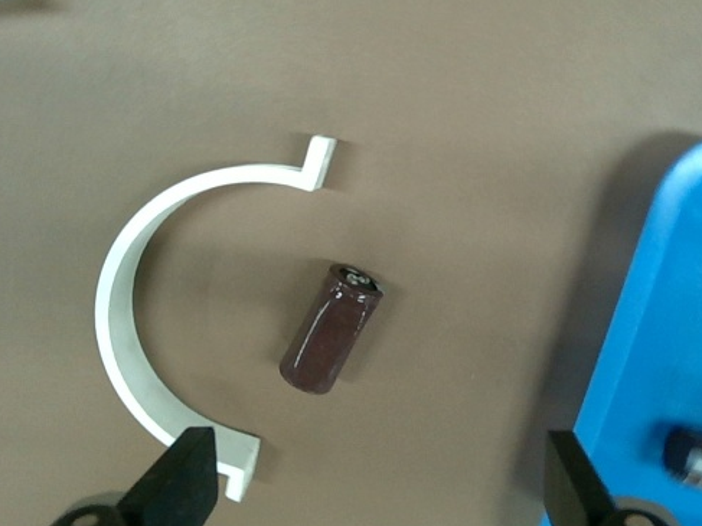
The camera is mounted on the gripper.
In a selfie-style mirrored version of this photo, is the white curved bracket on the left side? no
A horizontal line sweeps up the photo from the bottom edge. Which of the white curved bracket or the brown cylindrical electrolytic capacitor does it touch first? the white curved bracket
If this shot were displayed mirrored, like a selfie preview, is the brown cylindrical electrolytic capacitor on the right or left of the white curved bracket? left
